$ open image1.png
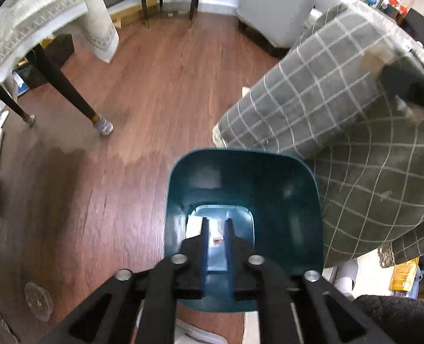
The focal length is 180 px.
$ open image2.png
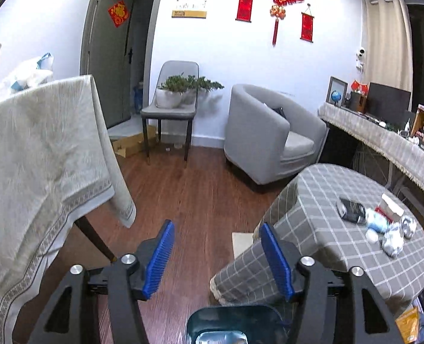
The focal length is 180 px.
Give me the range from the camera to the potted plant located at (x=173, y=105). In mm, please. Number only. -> 1325
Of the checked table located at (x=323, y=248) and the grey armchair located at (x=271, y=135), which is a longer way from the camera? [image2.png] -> grey armchair
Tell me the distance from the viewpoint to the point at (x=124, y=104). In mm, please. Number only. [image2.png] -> 2291
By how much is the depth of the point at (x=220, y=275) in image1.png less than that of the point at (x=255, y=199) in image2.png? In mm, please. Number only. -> 760
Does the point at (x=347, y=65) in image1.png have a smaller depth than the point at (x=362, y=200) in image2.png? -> yes
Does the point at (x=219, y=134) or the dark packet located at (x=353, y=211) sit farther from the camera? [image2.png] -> point at (x=219, y=134)
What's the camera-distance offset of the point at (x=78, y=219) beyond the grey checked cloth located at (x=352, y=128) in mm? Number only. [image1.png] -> 259
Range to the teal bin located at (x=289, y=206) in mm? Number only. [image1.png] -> 326
